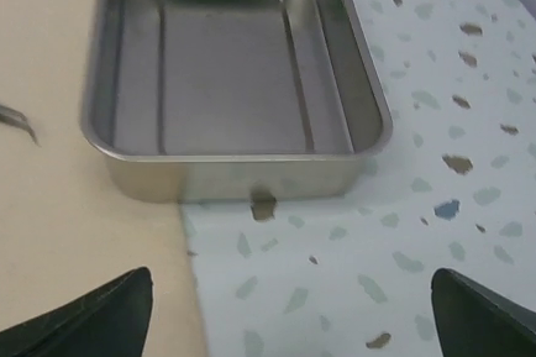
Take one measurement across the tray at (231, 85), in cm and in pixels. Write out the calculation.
Real size ≈ 15.6 cm
Edge pixels: (90, 59), (371, 59)
Apparent size = 371 - 90 = 281 px
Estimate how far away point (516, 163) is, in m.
0.318
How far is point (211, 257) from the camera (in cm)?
25.2
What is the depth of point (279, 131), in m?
0.305
